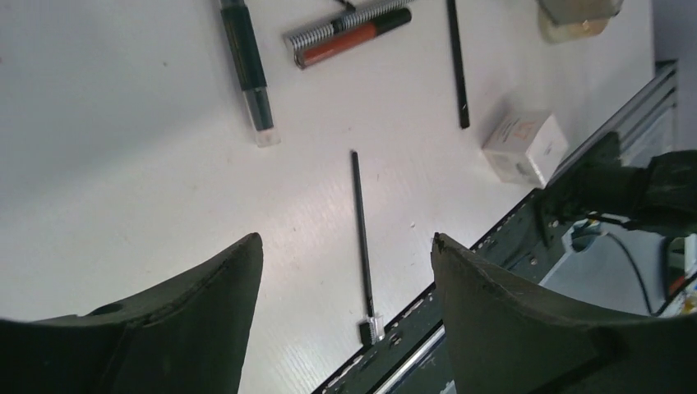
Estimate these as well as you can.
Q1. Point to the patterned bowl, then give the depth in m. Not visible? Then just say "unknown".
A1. unknown

Q2. If I'm looking through this camera, how far away is point <59, 213>?
A2. Around 0.191 m

Q3. Range to point <477, 274>?
A3. Around 0.096 m

Q4. Say the depth of the thin black brush @ <362, 237>. Not visible? Then just say "unknown".
A4. Around 0.298 m

Q5. In three-dimensional space, how far apart are the black pencil @ <457, 65> and point <327, 342>? Not visible? Then just say "unknown".
A5. Around 0.274 m

Q6. Please verify whether the lens is less than 0.5 m from the white box. Reply YES or NO. Not visible? Then just say "unknown".
A6. YES

